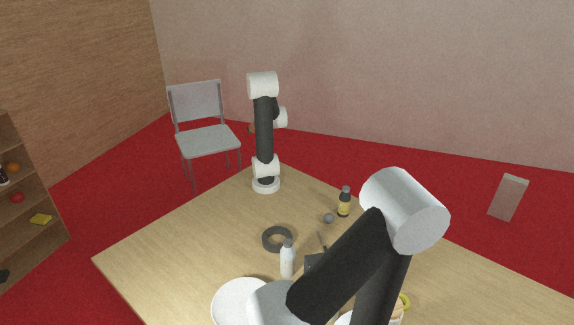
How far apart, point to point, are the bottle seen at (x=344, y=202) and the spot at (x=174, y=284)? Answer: 2.2 feet
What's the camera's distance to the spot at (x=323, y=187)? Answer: 4.8 feet
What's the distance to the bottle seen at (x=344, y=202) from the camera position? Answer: 4.1 feet
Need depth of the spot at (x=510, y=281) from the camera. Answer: 3.4 feet
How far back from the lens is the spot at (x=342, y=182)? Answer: 9.4 feet
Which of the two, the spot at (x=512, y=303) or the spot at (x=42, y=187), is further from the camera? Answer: The spot at (x=42, y=187)
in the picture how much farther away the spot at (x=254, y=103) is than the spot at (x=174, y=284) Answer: 0.7 feet
